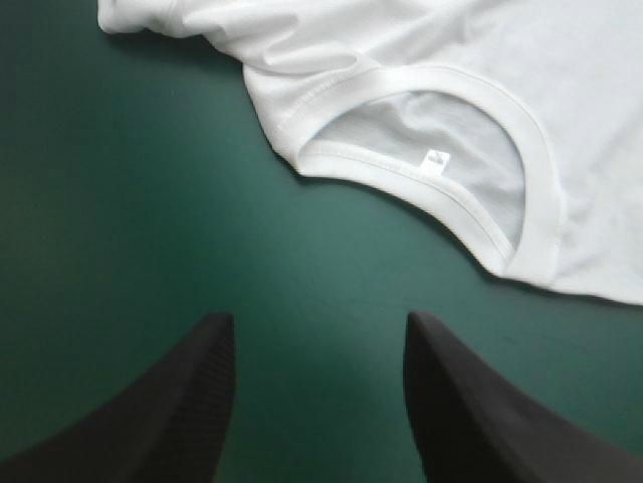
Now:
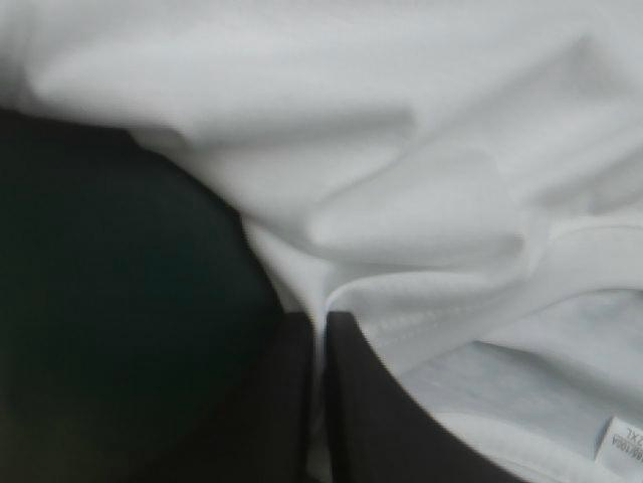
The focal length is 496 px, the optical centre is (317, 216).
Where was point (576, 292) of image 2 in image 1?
[403, 91]
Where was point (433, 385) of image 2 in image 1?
[337, 132]
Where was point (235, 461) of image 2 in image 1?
on the gripper
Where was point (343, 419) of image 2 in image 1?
on the gripper
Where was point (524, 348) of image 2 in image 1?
[379, 115]
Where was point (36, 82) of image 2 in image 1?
[185, 24]
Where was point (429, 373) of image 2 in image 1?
[336, 129]
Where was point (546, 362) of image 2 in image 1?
[391, 122]
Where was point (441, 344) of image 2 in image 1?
[336, 111]
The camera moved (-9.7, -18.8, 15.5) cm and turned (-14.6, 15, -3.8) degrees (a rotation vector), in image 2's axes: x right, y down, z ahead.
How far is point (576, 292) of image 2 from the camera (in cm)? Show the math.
Same point in image 1: (403, 91)
Lens distortion: small
Without the rotation = (403, 91) rotated by (14.6, -15, 3.8) degrees = (287, -51)
Disparity in y = -51 - 292 = -343 px
Pixels from centre = -51 - 216 = -267 px
Depth = (focal length * move down - pixels from centre * move ahead) / disparity = (496 * (-18.8) - (-267) * 15.5) / (-343) = (-9324.8 - (-4138.5)) / (-343) = -5186.3 / (-343) = 15.1 cm
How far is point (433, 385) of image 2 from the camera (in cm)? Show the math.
Same point in image 1: (337, 132)
Lens distortion: small
Without the rotation = (337, 132) rotated by (14.6, -15, 3.8) degrees = (212, -14)
Disparity in y = -14 - 385 = -399 px
Pixels from centre = -14 - 216 = -230 px
Depth = (focal length * move down - pixels from centre * move ahead) / disparity = (496 * (-18.8) - (-230) * 15.5) / (-399) = (-9324.8 - (-3565)) / (-399) = -5759.8 / (-399) = 14.4 cm
